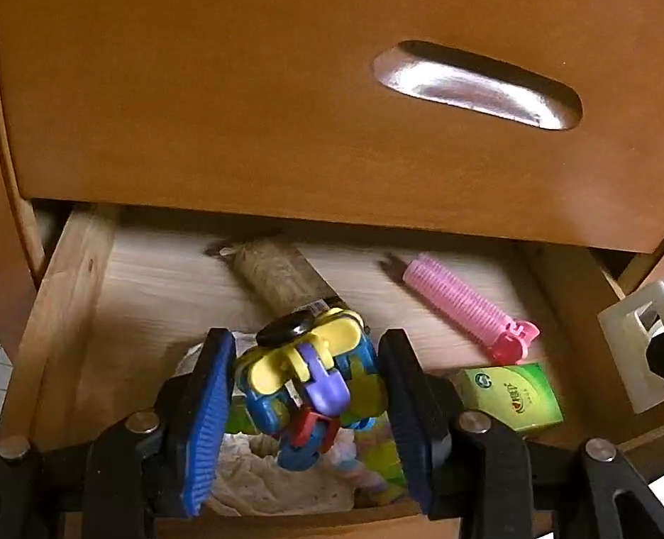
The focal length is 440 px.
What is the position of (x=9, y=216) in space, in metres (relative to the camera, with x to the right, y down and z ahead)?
(-0.133, -0.019, 0.144)

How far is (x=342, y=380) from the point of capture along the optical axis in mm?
112

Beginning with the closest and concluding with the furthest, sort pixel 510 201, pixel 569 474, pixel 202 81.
pixel 569 474 → pixel 202 81 → pixel 510 201

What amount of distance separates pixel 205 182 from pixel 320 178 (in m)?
0.044

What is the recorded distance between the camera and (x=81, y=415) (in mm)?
183

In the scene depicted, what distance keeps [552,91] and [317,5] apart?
0.326ft

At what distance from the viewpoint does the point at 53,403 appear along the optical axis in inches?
6.01

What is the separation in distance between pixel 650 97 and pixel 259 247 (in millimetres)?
237

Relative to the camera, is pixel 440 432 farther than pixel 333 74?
No

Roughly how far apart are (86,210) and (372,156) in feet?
0.490

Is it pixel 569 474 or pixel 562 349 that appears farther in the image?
pixel 562 349

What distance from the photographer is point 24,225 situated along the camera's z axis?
15.4cm

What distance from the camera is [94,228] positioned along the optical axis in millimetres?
211

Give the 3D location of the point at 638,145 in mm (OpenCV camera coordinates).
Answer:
(157, -57, 175)

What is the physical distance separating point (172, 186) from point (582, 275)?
285mm

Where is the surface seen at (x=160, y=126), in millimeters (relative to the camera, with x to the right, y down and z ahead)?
(-58, -48, 135)

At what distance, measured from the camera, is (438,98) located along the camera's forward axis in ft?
0.473

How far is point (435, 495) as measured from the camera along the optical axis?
0.239 feet

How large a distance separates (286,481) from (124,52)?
6.68 inches

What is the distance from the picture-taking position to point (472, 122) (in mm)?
155

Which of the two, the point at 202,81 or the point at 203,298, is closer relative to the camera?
the point at 202,81

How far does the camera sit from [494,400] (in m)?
0.235

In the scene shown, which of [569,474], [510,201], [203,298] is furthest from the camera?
[203,298]
